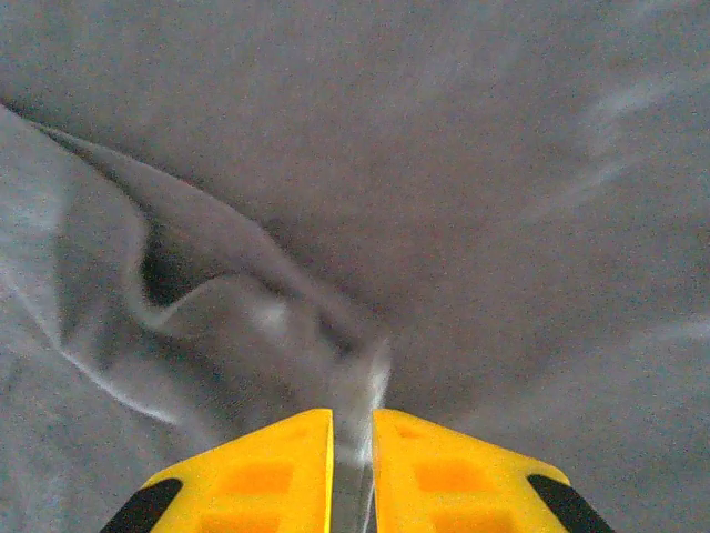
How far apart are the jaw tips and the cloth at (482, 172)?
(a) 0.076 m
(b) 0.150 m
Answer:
(a) 0.076 m
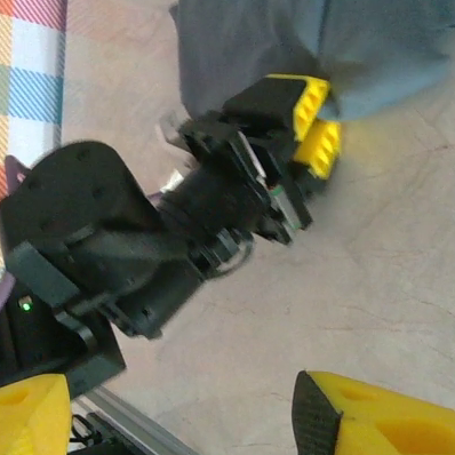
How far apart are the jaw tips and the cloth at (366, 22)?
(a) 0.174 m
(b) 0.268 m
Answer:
(b) 0.268 m
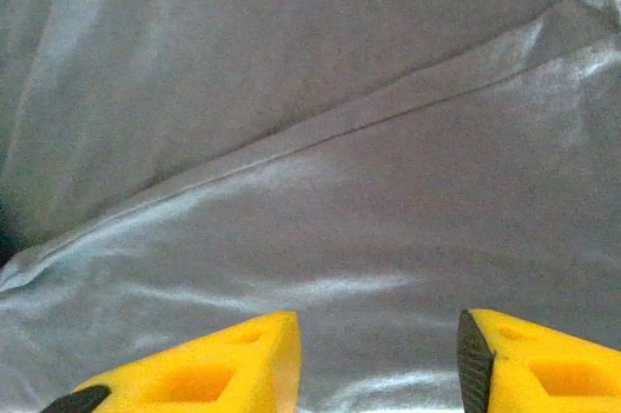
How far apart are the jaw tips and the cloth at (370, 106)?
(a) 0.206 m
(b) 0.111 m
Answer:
(b) 0.111 m
